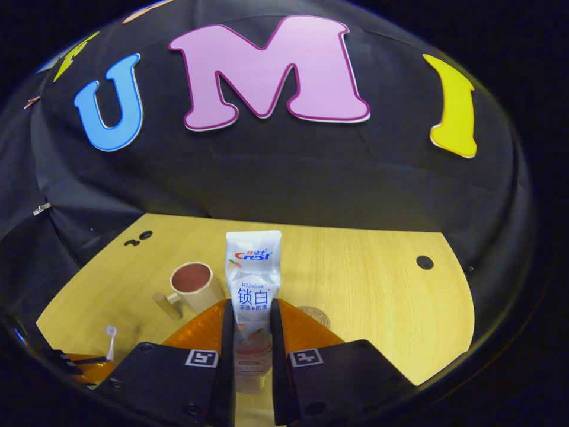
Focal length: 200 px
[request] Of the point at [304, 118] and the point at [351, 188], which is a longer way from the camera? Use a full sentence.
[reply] Measured from the camera, the farther of the point at [304, 118] and the point at [351, 188] is the point at [351, 188].
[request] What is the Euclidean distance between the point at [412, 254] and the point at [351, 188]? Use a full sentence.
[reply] The estimated distance from the point at [351, 188] to the point at [412, 254] is 10.6 inches.
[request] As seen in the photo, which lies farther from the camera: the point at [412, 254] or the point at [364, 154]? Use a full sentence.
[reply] Of the point at [412, 254] and the point at [364, 154], the camera is farther from the point at [412, 254].
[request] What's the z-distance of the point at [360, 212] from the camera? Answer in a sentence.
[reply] The camera's distance to the point at [360, 212] comes out to 18.9 inches.
